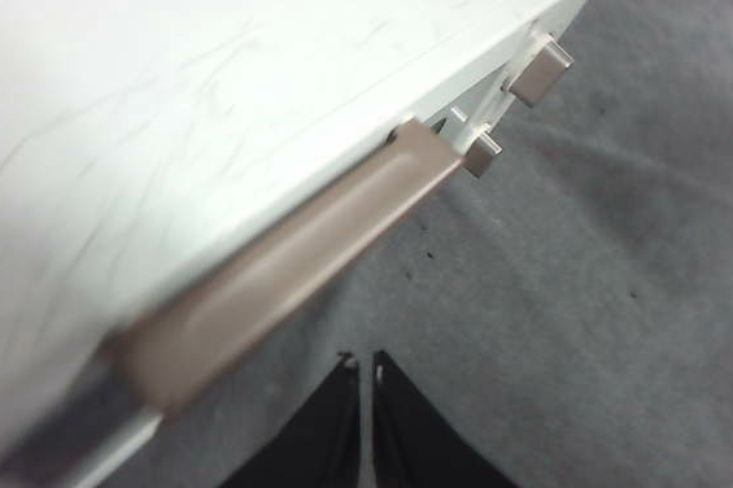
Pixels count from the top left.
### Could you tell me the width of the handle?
0.026 metres

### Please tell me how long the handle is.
0.136 metres

